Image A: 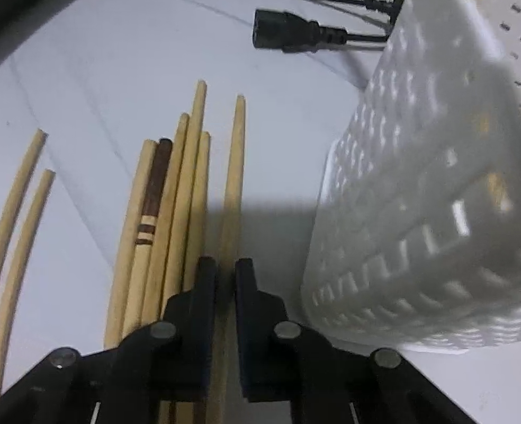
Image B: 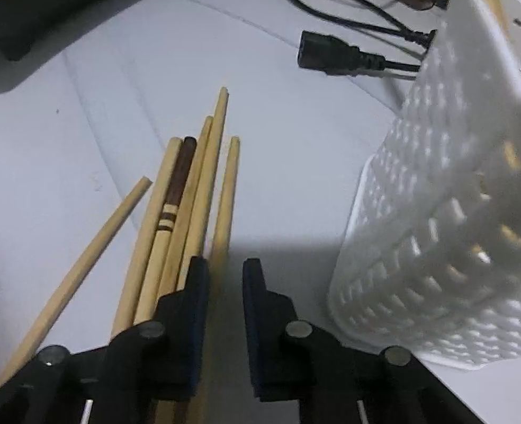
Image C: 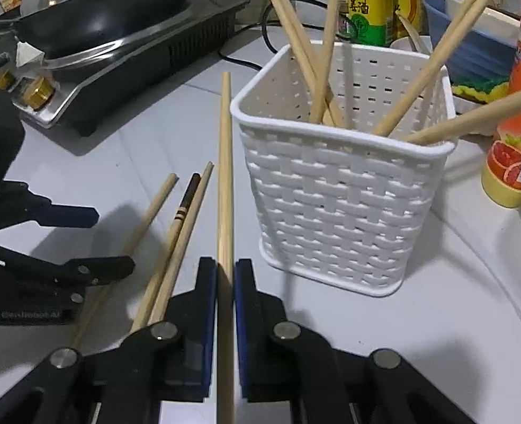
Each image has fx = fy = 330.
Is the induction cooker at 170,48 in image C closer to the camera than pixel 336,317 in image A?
nope

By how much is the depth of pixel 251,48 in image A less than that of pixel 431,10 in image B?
104 millimetres

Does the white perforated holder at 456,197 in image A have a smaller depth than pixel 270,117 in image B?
yep

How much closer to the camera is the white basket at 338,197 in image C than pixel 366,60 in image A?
52 millimetres

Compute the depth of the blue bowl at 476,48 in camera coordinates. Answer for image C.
about 214 millimetres

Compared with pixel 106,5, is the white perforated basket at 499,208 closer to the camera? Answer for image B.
yep

